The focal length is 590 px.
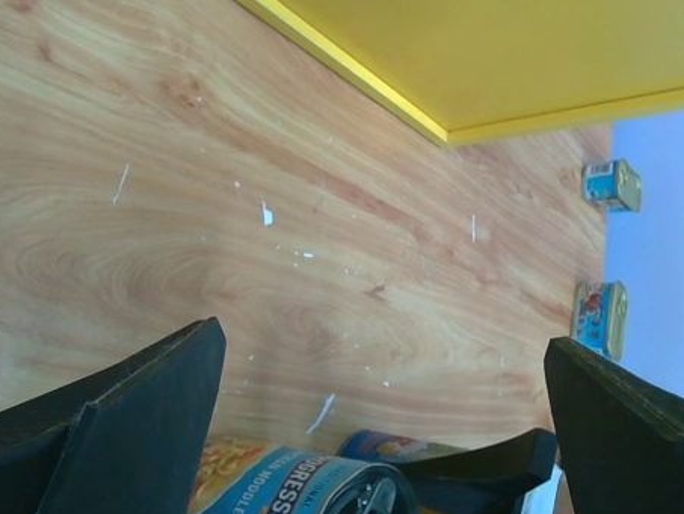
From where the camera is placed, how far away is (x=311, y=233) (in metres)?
0.40

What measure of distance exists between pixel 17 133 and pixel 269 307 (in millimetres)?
163

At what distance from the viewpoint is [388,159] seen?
1.507 feet

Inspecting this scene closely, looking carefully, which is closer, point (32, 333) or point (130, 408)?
point (130, 408)

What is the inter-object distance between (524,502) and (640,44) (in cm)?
26.8

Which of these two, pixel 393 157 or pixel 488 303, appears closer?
pixel 393 157

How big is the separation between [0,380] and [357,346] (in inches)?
9.06

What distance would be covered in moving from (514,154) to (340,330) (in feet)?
1.06

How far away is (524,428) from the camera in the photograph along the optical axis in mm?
625

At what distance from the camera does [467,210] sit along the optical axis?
1.791 feet

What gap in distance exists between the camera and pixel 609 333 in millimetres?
701

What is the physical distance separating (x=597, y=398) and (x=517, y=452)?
15.7 centimetres

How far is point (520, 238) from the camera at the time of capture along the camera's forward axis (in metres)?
0.63

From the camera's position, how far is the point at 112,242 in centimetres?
29.5

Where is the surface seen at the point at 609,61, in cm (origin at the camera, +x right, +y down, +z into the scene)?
(16.9, -12.4, 36.2)

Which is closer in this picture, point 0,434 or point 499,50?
point 0,434

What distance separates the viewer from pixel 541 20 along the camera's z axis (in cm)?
33.5

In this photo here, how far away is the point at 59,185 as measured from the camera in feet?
0.91

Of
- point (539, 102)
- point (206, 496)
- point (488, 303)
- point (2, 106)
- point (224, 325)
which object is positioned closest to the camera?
point (2, 106)

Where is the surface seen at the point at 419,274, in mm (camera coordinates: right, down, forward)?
(64, 14, 485)

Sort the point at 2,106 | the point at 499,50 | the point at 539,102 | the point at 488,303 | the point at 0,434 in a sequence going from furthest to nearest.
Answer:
the point at 488,303 > the point at 539,102 > the point at 499,50 > the point at 2,106 > the point at 0,434

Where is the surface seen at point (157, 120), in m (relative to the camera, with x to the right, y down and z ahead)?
(-0.095, -0.071, 0.315)

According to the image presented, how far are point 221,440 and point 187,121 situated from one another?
6.88 inches
